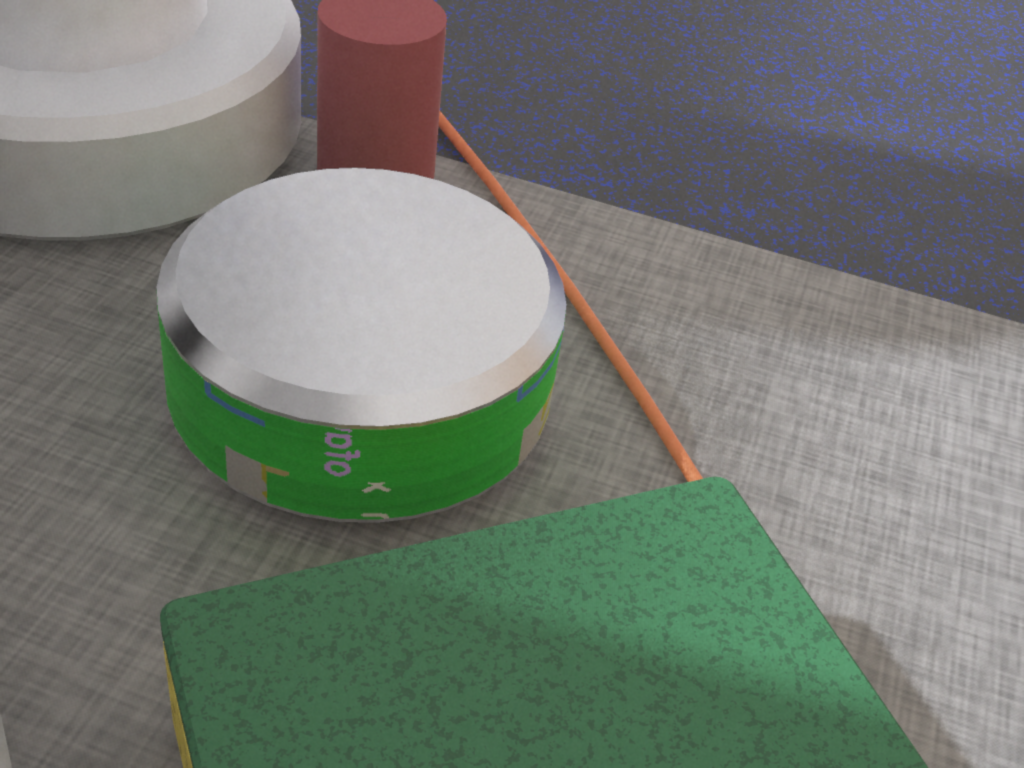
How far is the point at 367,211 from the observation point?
276 mm

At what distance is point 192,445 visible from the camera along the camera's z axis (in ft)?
0.839

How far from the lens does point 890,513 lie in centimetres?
27.3

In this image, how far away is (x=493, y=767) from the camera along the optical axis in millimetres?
181

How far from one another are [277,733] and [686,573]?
0.241 feet

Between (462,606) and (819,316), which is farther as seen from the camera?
(819,316)

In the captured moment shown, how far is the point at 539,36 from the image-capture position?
0.426m

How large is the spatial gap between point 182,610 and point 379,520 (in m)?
0.060

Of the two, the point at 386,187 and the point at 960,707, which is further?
the point at 386,187

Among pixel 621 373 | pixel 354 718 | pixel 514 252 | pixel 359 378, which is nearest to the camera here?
pixel 354 718

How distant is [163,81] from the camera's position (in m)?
0.307

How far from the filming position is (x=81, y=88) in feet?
0.987

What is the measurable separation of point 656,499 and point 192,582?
0.090 m

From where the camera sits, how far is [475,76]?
0.400m

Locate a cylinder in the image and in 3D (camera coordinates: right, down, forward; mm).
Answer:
(379,84), at (-33, -76, 316)

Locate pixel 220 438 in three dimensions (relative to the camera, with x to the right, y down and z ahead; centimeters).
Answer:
(-5.7, 1.1, 24.5)

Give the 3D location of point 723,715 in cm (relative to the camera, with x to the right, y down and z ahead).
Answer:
(3.3, 5.1, 19.2)

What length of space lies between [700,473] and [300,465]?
9.0 cm
